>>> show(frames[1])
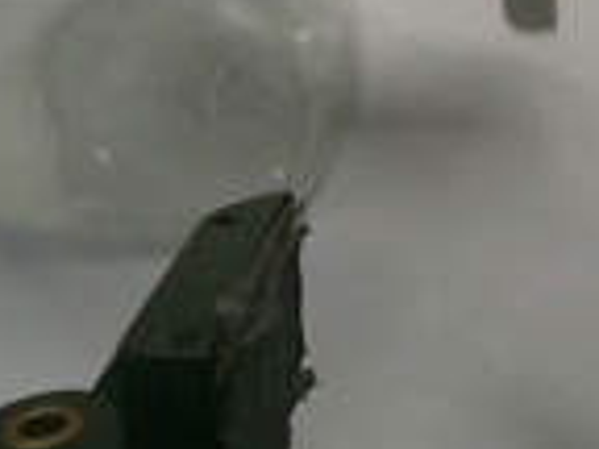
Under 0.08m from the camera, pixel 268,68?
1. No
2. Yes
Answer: 1
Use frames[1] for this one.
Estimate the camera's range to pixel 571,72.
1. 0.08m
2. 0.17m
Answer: 2
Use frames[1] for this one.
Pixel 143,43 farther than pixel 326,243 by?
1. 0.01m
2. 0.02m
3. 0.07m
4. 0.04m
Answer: 4
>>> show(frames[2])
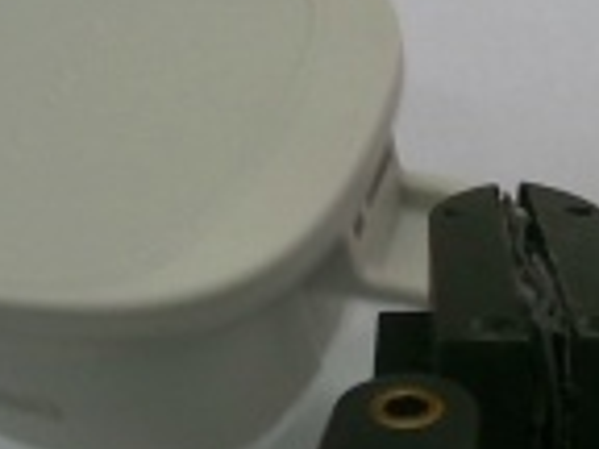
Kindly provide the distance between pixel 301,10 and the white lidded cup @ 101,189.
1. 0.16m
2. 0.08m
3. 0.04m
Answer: 3
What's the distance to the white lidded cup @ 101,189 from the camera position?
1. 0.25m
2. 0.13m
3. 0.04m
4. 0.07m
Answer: 2
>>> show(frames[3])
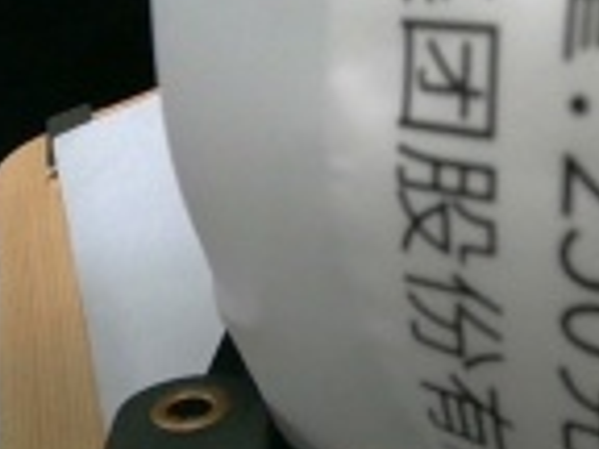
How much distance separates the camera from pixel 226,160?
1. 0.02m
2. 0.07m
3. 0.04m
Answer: 2
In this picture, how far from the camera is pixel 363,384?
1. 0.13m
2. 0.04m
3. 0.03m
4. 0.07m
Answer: 4
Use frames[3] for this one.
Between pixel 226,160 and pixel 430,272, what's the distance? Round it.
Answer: 0.02m
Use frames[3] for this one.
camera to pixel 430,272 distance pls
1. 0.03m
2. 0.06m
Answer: 2
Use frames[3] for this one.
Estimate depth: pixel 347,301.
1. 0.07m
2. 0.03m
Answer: 1
